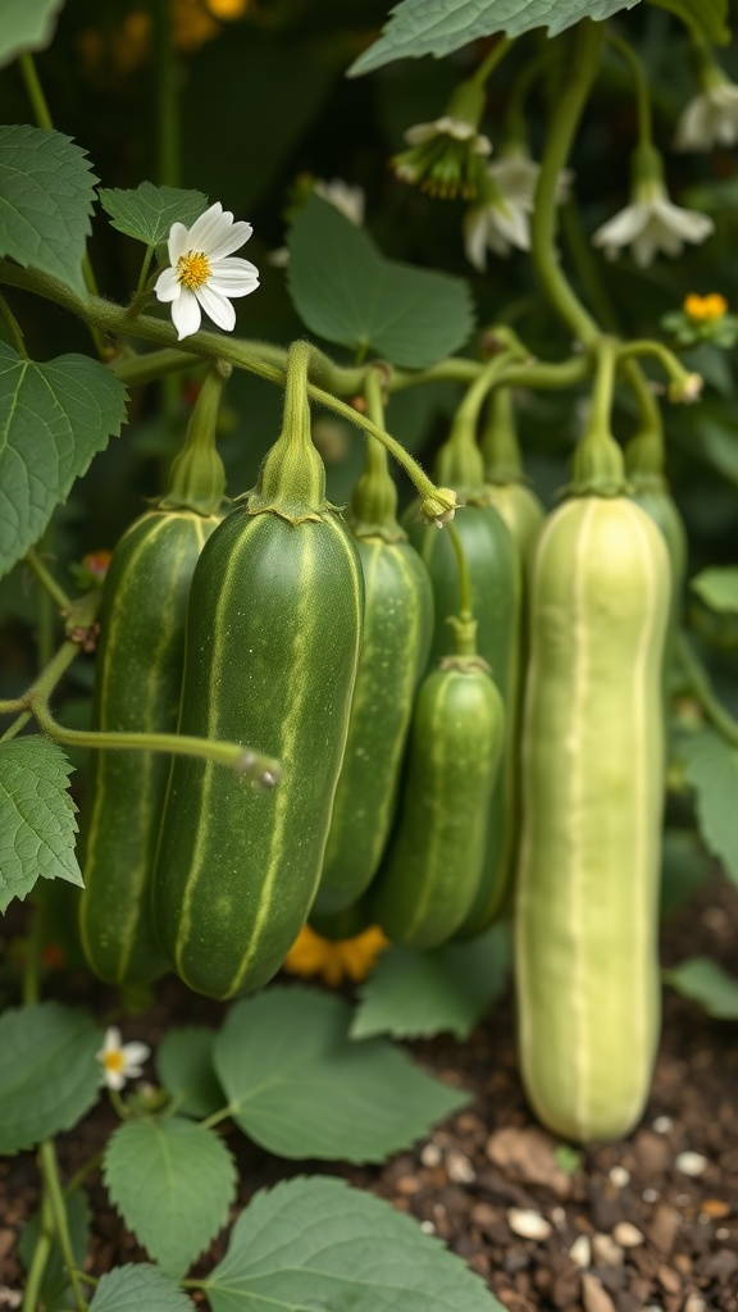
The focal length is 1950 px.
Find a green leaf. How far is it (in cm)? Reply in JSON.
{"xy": [320, 1082], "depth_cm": 60.7}
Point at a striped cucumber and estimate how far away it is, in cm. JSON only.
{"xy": [590, 818], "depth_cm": 60.4}
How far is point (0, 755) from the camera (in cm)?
49.7
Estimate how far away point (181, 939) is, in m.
0.516
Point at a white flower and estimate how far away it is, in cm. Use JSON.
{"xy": [206, 270], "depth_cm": 49.9}
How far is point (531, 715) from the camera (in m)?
0.608
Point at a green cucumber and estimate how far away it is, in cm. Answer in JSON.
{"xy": [264, 706], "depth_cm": 49.3}
